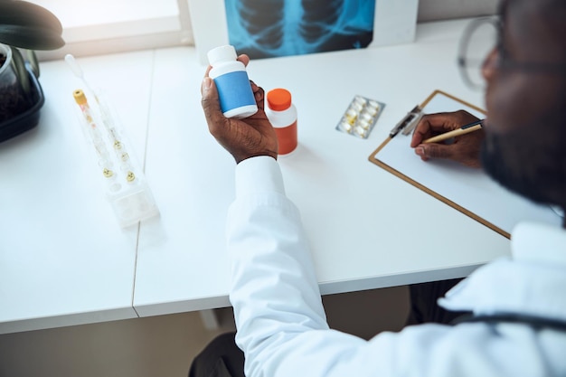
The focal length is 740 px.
Q: Please tell me the depth of the clipboard at pixel (458, 176) as seen from the camera. No need to be exact. Spell it out.
A: ninety-eight centimetres
Q: Can I get the width of the pen in hand at pixel (457, 132)? No need to be exact. Spell it out.
A: one centimetre
Q: What's the actual width across the blue pill bottle at pixel (231, 83)? No need to be exact. Spell it out.
A: four centimetres
Q: Confirm or deny: the blister pack of pills at pixel (361, 117) is wider than 3 centimetres. True or false?
A: true
Q: How far does the blue pill bottle at pixel (231, 83) extend at its longest? No need to be exact. Spell it out.
A: nine centimetres
